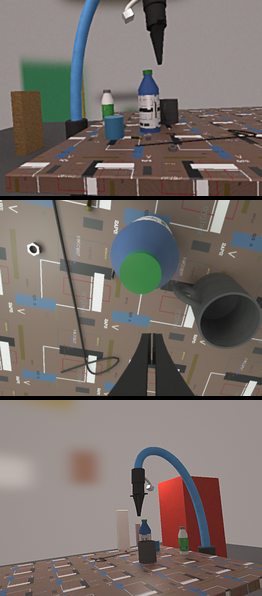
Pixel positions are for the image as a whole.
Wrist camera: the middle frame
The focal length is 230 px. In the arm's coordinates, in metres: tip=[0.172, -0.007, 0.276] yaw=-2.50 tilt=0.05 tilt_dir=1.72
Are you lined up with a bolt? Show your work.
Bolt: at (112, 277)
Going straight down, the gripper lands at: (155, 269)
Error right in the picture ~ -0.066 m
Error up in the picture ~ -0.013 m
Picture right, in the arm's axes = (cos(yaw), sin(yaw)) = (cos(-2.50), sin(-2.50)) = (-0.801, -0.598)
Picture up, in the arm's axes = (-sin(yaw), cos(yaw)) = (0.598, -0.801)
Move = error right * picture right + error up * picture up = -0.066 * (-0.801, -0.598) + (-0.013) * (0.598, -0.801) = (0.045, 0.050) m
Target = tip + move = (0.172, -0.007) + (0.045, 0.050) = (0.217, 0.043) m
Distance to move = sqrt(0.045**2 + 0.050**2) = 0.067 m
Lined up (within 0.02 m)? 0.067 >= 0.02, so no
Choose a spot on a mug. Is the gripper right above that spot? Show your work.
Mug: at (224, 313)
Going straight down, the gripper lands at: (155, 269)
Error right in the picture ~ 0.115 m
Error up in the picture ~ -0.070 m
Picture right, in the arm's axes = (cos(yaw), sin(yaw)) = (cos(-2.50), sin(-2.50)) = (-0.801, -0.598)
Picture up, in the arm's axes = (-sin(yaw), cos(yaw)) = (0.598, -0.801)
Move = error right * picture right + error up * picture up = 0.115 * (-0.801, -0.598) + (-0.070) * (0.598, -0.801) = (-0.134, -0.013) m
Target = tip + move = (0.172, -0.007) + (-0.134, -0.013) = (0.038, -0.020) m
Distance to move = sqrt((-0.134)**2 + (-0.013)**2) = 0.135 m
Lined up (within 0.02 m)? 0.135 >= 0.02, so no
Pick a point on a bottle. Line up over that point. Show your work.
Bottle: at (143, 262)
Going straight down, the gripper lands at: (155, 269)
Error right in the picture ~ -0.007 m
Error up in the picture ~ 0.051 m
Picture right, in the arm's axes = (cos(yaw), sin(yaw)) = (cos(-2.50), sin(-2.50)) = (-0.801, -0.598)
Picture up, in the arm's axes = (-sin(yaw), cos(yaw)) = (0.598, -0.801)
Move = error right * picture right + error up * picture up = -0.007 * (-0.801, -0.598) + 0.051 * (0.598, -0.801) = (0.036, -0.037) m
Target = tip + move = (0.172, -0.007) + (0.036, -0.037) = (0.208, -0.044) m
Distance to move = sqrt(0.036**2 + (-0.037)**2) = 0.052 m
Already lined up (within 0.02 m)? 0.052 >= 0.02, so no
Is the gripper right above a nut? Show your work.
Nut: at (31, 250)
Going straight down, the gripper lands at: (155, 269)
Error right in the picture ~ -0.181 m
Error up in the picture ~ 0.024 m
Picture right, in the arm's axes = (cos(yaw), sin(yaw)) = (cos(-2.50), sin(-2.50)) = (-0.801, -0.598)
Picture up, in the arm's axes = (-sin(yaw), cos(yaw)) = (0.598, -0.801)
Move = error right * picture right + error up * picture up = -0.181 * (-0.801, -0.598) + 0.024 * (0.598, -0.801) = (0.159, 0.089) m
Target = tip + move = (0.172, -0.007) + (0.159, 0.089) = (0.331, 0.082) m
Distance to move = sqrt(0.159**2 + 0.089**2) = 0.182 m
Lined up (within 0.02 m)? 0.182 >= 0.02, so no
